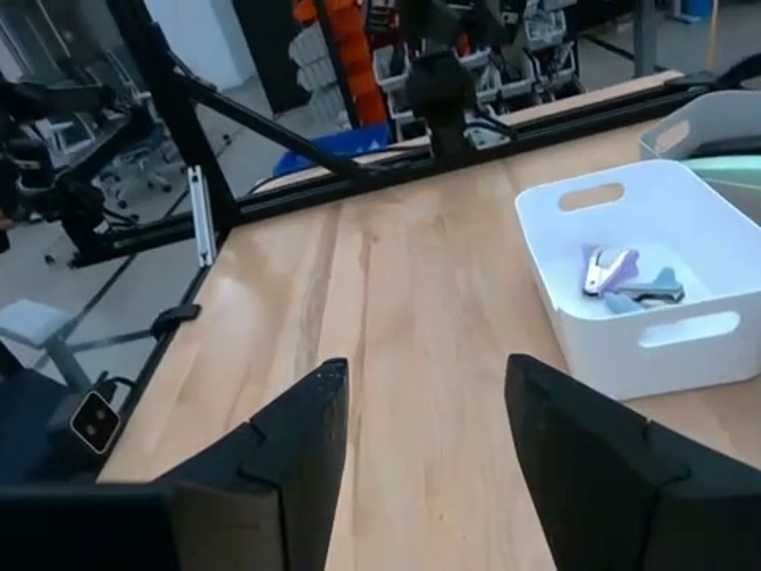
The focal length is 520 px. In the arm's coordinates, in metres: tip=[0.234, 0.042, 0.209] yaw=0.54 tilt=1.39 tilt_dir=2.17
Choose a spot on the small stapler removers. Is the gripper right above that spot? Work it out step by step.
Small stapler removers: pixel (622, 272)
Spot straight below the gripper: below the image
Gap right in the image ~ 0.152 m
Gap up in the image ~ 0.308 m
Image right, in the arm's axes = (cos(yaw), sin(yaw)) = (cos(0.54), sin(0.54)) = (0.858, 0.514)
Image up, in the arm's axes = (-sin(yaw), cos(yaw)) = (-0.514, 0.858)
Move = gap right * image right + gap up * image up = 0.152 * (0.858, 0.514) + 0.308 * (-0.514, 0.858) = (-0.028, 0.342) m
Target = tip + move = (0.234, 0.042) + (-0.028, 0.342) = (0.206, 0.384) m
Distance to move = sqrt((-0.028)**2 + 0.342**2) = 0.343 m
Lined up (within 0.02 m)? 0.343 >= 0.02, so no
